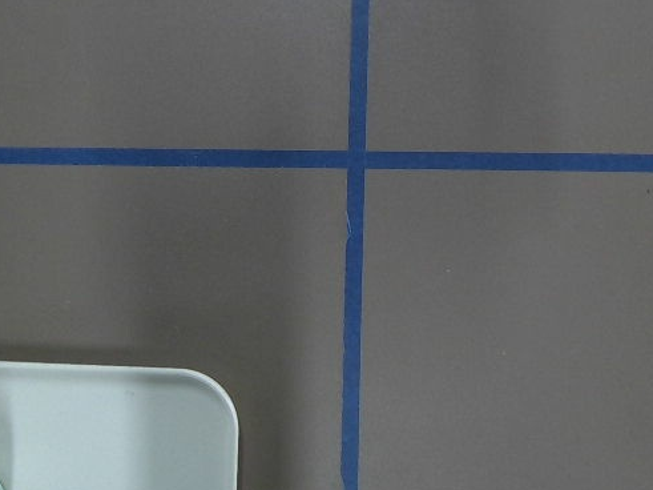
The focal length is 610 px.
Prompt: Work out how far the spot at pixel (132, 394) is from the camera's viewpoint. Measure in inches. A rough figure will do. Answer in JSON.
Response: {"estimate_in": 14}

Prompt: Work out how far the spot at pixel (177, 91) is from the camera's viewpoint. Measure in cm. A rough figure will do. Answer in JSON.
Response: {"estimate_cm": 36}

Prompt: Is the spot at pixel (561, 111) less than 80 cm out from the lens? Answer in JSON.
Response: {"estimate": true}

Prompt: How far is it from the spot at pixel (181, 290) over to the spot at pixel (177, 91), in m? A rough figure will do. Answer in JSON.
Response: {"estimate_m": 0.12}

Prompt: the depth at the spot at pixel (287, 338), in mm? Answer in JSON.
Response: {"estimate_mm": 353}

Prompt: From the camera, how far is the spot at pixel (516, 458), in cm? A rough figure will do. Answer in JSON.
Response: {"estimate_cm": 34}

